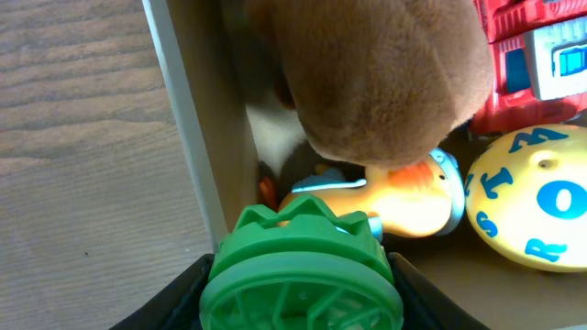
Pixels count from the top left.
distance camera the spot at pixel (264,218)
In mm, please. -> The distance between the lens and the spot at pixel (264,218) is 83 mm.
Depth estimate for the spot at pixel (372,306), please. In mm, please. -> From where the picture was taken, the spot at pixel (372,306) is about 73 mm away.
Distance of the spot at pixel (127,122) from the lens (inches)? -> The depth of the spot at pixel (127,122) is 7.6 in.
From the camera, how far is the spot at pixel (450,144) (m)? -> The camera is separated from the spot at pixel (450,144) by 0.189 m.
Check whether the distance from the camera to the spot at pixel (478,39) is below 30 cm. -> yes
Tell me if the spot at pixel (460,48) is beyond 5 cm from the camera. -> yes
